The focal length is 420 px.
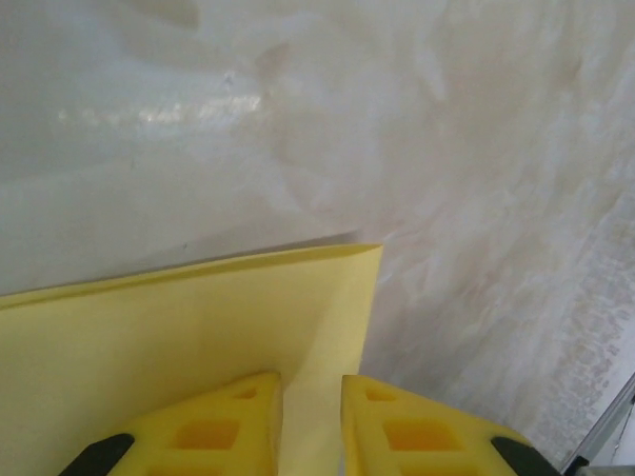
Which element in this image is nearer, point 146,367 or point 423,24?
point 146,367

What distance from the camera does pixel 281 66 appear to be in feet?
0.255

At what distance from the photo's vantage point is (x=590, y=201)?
0.698ft

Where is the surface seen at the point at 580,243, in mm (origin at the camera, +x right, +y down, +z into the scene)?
(142, 3, 224)

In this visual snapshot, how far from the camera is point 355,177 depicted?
0.099 metres

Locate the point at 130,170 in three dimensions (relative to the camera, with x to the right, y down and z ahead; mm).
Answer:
(-30, -11, 66)

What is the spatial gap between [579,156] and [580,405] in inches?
11.11

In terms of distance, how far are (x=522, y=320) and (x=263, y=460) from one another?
174mm

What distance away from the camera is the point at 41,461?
0.226ft

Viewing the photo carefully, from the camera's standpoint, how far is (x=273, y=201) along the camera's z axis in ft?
0.281

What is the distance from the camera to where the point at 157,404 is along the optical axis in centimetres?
7.9

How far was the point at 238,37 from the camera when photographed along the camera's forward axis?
71 millimetres

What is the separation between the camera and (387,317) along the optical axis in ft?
0.411

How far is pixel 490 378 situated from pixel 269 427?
159mm

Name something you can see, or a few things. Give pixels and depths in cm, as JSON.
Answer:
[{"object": "yellow sheet", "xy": [169, 324], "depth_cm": 7.6}]

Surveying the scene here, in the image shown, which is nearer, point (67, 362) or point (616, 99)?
point (67, 362)

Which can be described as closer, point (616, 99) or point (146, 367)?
point (146, 367)

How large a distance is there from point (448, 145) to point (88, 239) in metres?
0.095
